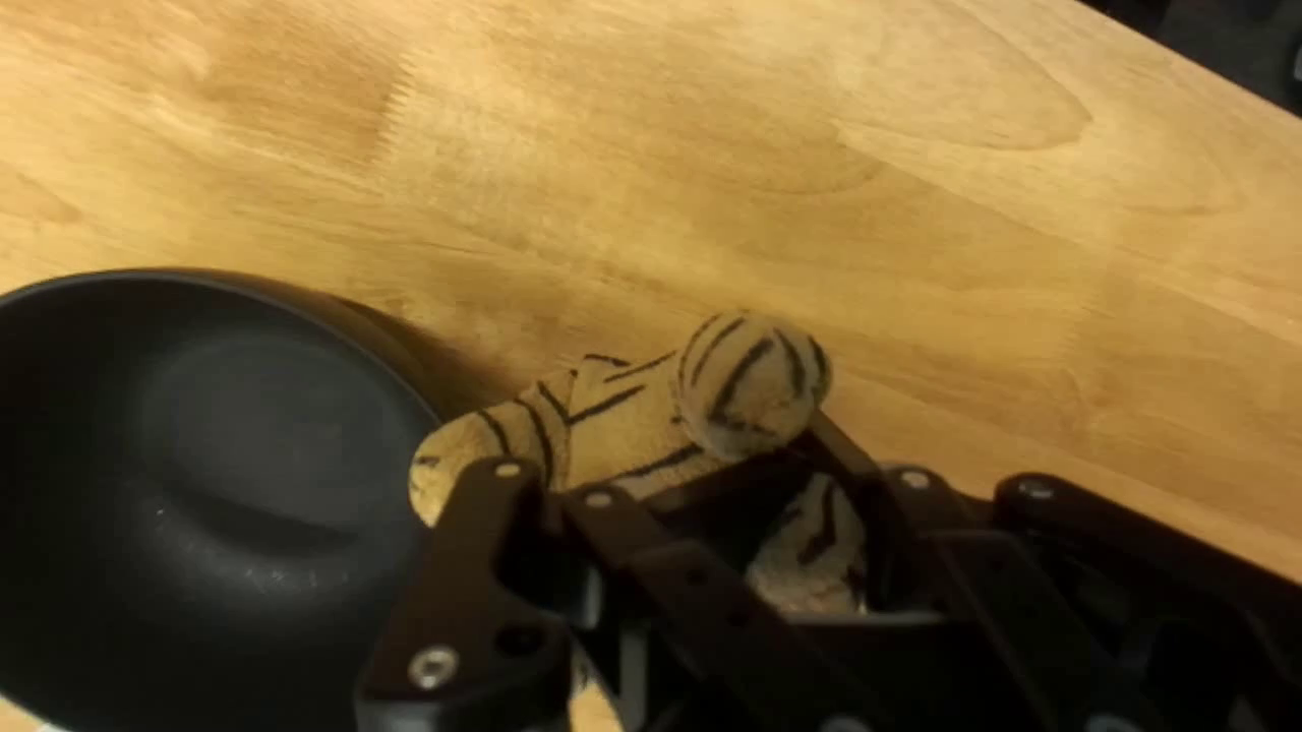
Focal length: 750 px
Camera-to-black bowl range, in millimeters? about 285 mm
